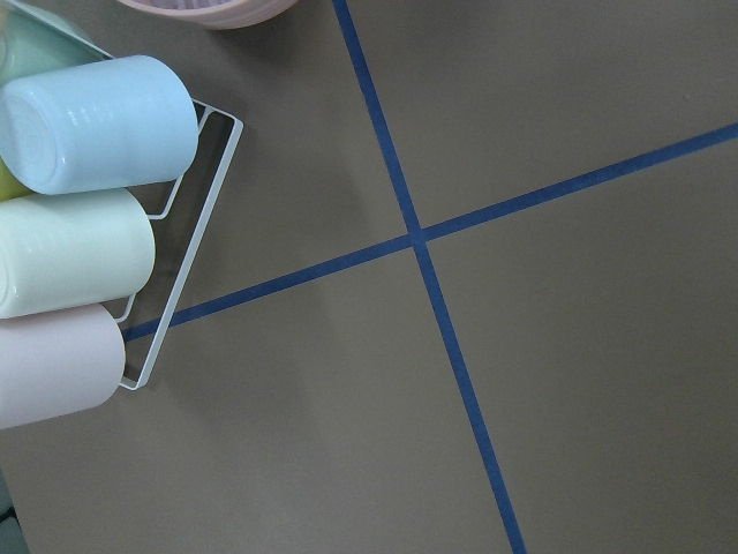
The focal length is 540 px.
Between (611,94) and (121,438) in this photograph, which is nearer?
(611,94)

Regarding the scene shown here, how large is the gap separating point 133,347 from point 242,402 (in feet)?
0.334

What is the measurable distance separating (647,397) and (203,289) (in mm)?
348

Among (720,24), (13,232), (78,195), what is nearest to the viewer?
(13,232)

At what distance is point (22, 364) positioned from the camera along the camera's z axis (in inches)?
11.72

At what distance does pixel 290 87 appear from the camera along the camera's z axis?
412 mm

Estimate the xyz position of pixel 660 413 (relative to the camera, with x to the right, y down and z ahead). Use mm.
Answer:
(212, 97, 391)

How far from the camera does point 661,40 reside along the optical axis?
0.375 metres

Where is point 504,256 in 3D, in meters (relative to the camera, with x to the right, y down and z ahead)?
(0.100, -0.017, 0.399)

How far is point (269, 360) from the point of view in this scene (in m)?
0.427

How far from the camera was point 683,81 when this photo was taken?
375 millimetres

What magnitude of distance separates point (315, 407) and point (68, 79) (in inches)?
10.91

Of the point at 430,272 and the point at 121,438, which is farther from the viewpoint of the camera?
the point at 121,438

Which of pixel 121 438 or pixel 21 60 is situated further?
pixel 121 438

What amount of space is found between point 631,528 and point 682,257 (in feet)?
0.666

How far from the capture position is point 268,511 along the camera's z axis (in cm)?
43.5

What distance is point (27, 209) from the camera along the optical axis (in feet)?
0.956

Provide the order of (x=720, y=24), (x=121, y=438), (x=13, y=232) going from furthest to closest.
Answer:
(x=121, y=438)
(x=720, y=24)
(x=13, y=232)

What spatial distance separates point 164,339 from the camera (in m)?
0.437

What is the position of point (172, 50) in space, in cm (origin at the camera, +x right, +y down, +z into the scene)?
(-15.5, -18.1, 42.2)

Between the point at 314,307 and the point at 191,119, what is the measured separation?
0.540ft

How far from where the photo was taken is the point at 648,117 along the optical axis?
14.93 inches
